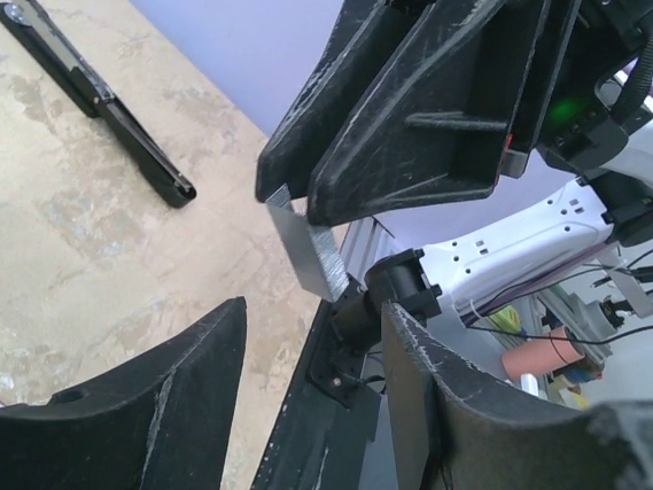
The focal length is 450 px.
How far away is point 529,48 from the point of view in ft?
0.432

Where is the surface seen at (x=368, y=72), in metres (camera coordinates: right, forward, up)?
(0.012, 0.127, 0.049)

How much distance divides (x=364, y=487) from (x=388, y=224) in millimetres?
465

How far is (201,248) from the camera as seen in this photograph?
503 millimetres

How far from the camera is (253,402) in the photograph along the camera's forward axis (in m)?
0.442

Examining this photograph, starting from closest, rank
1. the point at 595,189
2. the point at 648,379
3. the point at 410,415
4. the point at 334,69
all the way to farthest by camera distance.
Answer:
1. the point at 410,415
2. the point at 334,69
3. the point at 595,189
4. the point at 648,379

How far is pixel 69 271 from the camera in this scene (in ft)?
1.259

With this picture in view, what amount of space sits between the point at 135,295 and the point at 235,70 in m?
0.446

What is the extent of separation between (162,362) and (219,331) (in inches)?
0.87

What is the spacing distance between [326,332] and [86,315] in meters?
0.272

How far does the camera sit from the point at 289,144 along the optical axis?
11.0cm

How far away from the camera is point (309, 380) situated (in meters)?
0.500

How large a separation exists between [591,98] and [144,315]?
15.09 inches

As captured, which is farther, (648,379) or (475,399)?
(648,379)

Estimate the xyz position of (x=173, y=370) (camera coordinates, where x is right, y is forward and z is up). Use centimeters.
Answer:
(-3.0, 8.9, -2.5)

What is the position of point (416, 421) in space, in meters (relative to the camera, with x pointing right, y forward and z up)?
(0.018, 0.091, -0.036)

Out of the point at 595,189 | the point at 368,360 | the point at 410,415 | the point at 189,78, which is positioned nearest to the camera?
the point at 410,415

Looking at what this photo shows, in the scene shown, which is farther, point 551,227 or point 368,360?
point 368,360

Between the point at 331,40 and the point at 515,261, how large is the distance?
0.406 m

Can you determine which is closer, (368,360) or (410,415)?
(410,415)

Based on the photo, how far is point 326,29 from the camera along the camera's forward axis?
0.652 metres

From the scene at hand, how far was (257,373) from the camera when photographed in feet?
1.524

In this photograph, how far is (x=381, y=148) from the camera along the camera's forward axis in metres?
0.109
